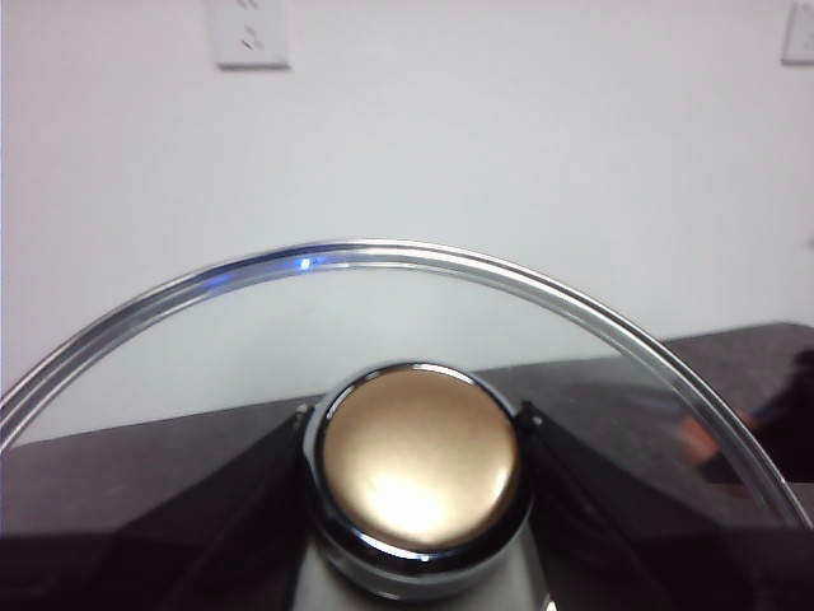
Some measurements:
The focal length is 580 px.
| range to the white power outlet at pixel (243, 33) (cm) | 68.8 |
